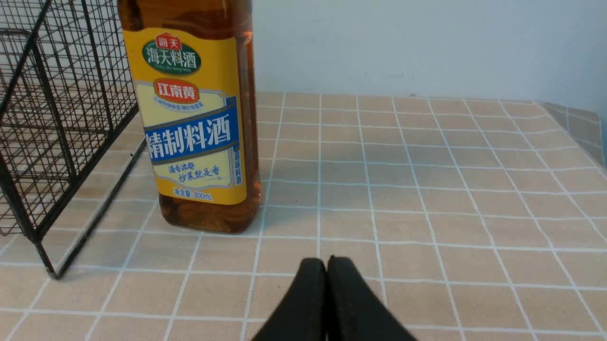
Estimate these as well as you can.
foreground pick, the amber bottle at (189, 118) vs the spot at (199, 246) ... the amber bottle at (189, 118)
which farther the spot at (69, 292) vs the spot at (12, 220) ... the spot at (12, 220)
camera proximity the spot at (473, 145) vs the spot at (461, 296) ... the spot at (461, 296)
distance from camera to the spot at (487, 122) ... 20.8 inches
lens-to-spot at (212, 227) distance ... 13.6 inches
real distance the spot at (12, 220) to the amber bottle at (189, 118) ... 7.7 inches
